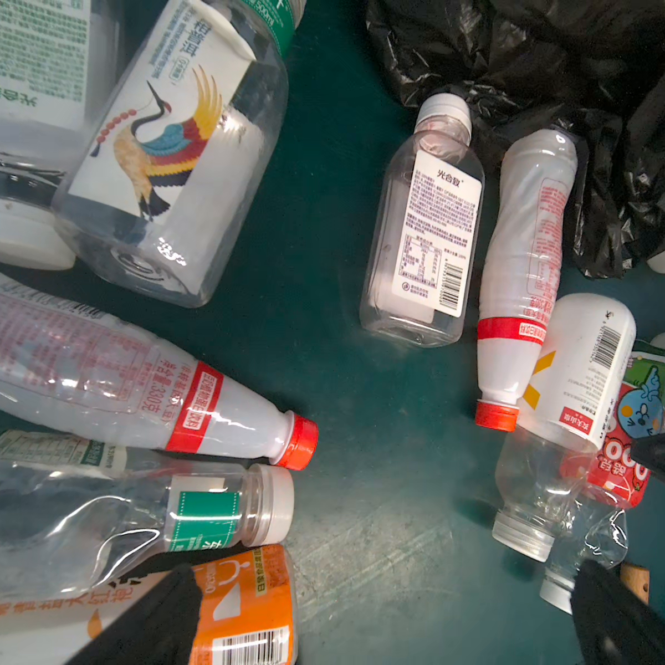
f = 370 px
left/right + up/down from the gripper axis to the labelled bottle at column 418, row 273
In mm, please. 24mm to the right and 27mm up
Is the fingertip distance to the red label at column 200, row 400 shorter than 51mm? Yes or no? No
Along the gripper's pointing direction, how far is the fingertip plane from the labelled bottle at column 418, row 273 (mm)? Around 168mm
